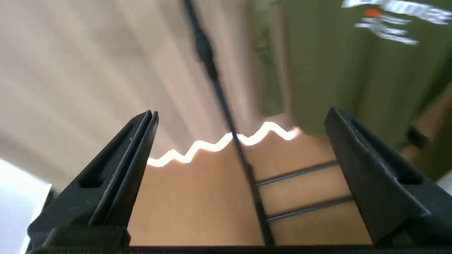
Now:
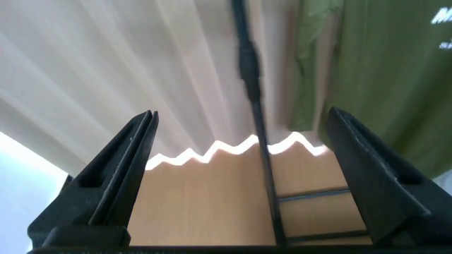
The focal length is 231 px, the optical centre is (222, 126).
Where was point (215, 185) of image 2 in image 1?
[197, 180]
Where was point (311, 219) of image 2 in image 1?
[289, 198]
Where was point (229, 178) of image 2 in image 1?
[210, 172]
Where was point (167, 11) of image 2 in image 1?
[133, 17]
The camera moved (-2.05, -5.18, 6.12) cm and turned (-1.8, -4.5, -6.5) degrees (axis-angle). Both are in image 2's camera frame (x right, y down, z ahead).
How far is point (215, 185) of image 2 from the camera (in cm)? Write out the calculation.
In image 1: (197, 180)
Lens distortion: small
Without the rotation = (197, 180) rotated by (1.8, 4.5, 6.5) degrees = (210, 170)
Parallax in y = 170 − 185 = -15 px
Pixels from centre = 170 − 126 = 44 px
Depth = (focal length × move down − pixels from centre × move ahead) / parallax = (231 × (-5.18) − 44 × 6.12) / (-15) = (-1196.58 − 269.28) / (-15) = -1465.86 / (-15) = 97.7 cm
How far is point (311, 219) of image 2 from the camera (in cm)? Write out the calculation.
In image 1: (289, 198)
Lens distortion: small
Without the rotation = (289, 198) rotated by (1.8, 4.5, 6.5) degrees = (300, 200)
Parallax in y = 200 − 219 = -19 px
Pixels from centre = 200 − 126 = 74 px
Depth = (focal length × move down − pixels from centre × move ahead) / parallax = (231 × (-5.18) − 74 × 6.12) / (-19) = (-1196.58 − 452.88) / (-19) = -1649.46 / (-19) = 86.8 cm
